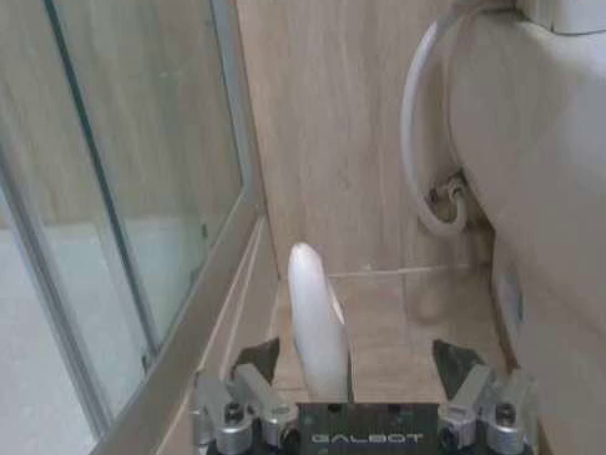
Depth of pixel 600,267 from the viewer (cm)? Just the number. 26.5
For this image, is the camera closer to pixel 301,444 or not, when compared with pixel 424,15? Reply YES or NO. YES
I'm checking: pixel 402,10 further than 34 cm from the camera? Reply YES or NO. YES
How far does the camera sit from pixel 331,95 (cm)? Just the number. 72.5
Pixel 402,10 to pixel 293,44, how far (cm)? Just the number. 19.1
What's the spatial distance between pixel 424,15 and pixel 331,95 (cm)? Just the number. 18.8
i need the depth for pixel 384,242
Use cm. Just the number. 80.0
